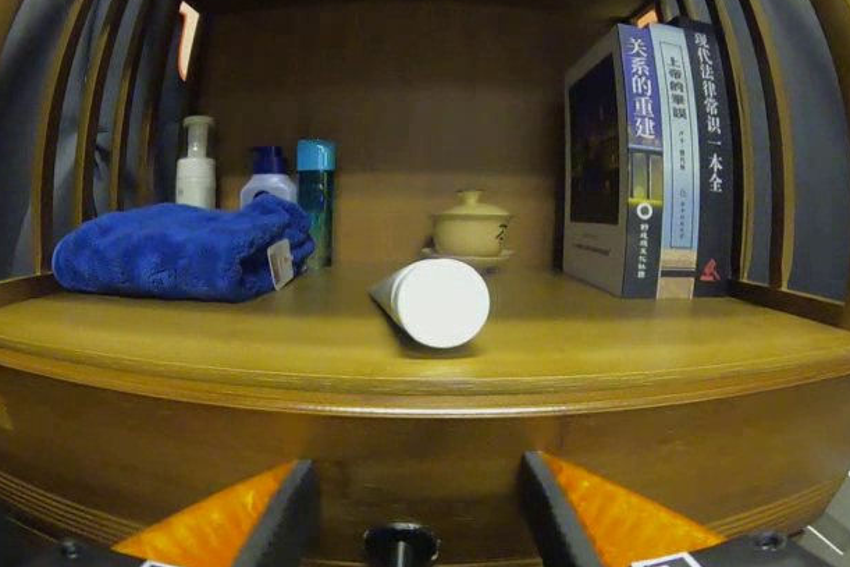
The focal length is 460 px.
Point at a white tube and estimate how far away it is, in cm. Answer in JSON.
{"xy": [434, 301], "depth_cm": 19.5}
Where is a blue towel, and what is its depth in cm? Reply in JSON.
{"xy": [180, 251], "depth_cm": 29.3}
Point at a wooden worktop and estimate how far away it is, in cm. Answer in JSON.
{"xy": [632, 346], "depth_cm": 20.7}
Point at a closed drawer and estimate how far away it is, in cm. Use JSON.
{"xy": [409, 464], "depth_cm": 15.6}
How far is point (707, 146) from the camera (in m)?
0.32
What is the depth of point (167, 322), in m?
0.24
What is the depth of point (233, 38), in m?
0.52
